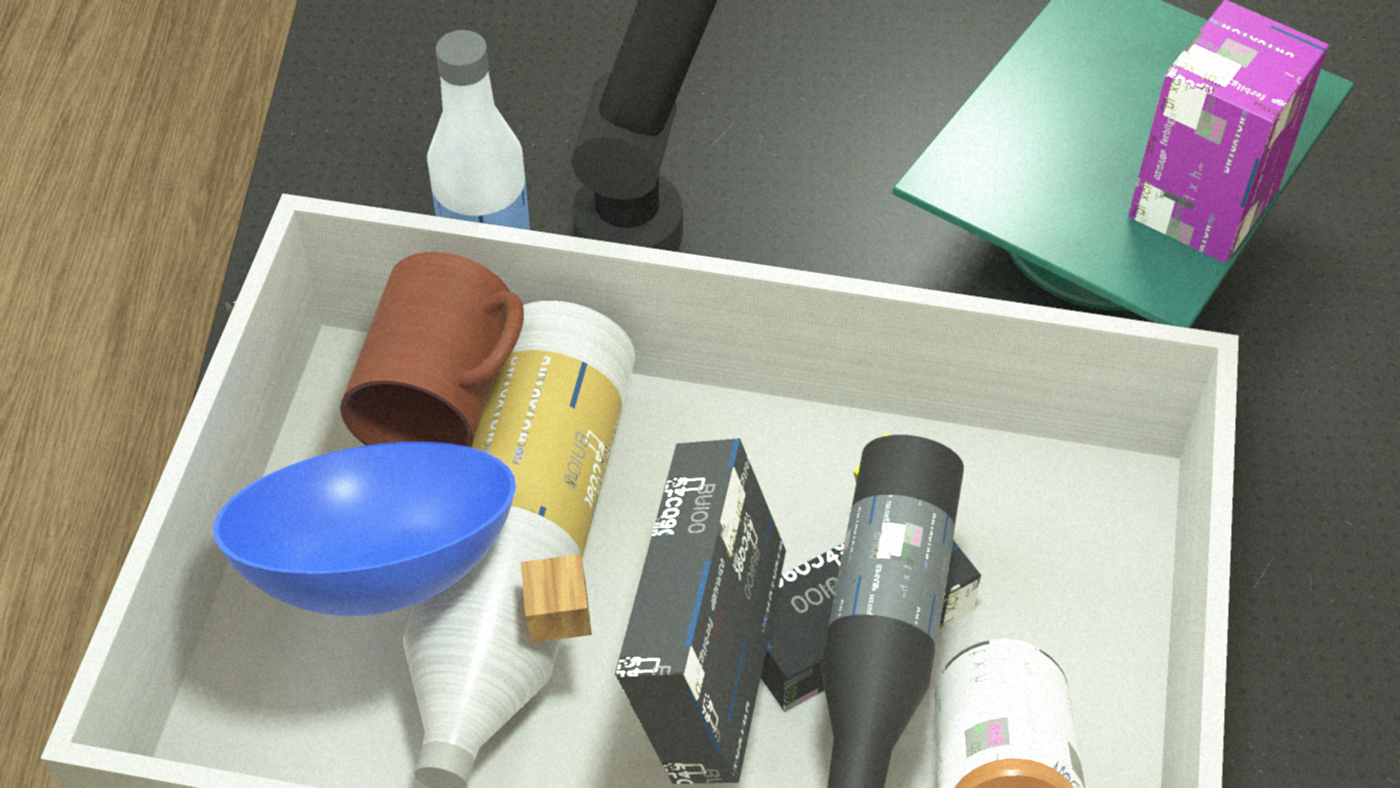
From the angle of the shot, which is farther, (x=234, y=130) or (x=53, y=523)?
(x=234, y=130)

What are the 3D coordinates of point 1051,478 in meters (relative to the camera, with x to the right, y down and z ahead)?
(0.226, 0.054, 1.267)

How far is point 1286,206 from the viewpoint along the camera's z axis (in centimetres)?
141.1

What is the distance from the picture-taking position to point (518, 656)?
1.109 m

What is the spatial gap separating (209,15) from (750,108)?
1.351 meters

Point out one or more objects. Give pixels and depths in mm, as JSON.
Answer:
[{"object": "cube", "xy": [556, 598], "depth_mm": 1083}, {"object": "box", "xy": [1225, 129], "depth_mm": 1173}]

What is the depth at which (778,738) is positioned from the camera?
1157mm

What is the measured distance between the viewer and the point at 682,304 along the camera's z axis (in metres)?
1.248

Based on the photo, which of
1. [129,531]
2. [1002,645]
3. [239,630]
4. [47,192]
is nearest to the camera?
[1002,645]

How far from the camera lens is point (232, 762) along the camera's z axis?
1.147 metres

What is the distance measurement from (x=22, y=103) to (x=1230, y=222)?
1764mm

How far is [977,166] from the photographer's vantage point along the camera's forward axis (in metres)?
1.299

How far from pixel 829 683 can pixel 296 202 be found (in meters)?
0.466

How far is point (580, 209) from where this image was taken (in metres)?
1.361

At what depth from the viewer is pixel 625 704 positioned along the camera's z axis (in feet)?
3.839

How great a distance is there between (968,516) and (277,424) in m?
0.448

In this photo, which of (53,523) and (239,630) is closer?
(239,630)

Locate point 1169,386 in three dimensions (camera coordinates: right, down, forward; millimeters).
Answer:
(290, -5, 1221)
